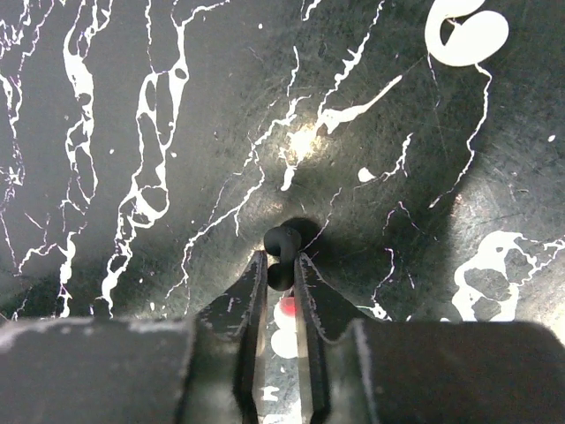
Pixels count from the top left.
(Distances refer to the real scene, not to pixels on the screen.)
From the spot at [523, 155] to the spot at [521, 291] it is 5.0 centimetres.
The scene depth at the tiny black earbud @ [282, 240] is 14.6 centimetres.
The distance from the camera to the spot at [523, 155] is 12.0 centimetres.
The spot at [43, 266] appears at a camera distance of 21.4 centimetres.
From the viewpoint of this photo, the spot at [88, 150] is 18.6 centimetres away.
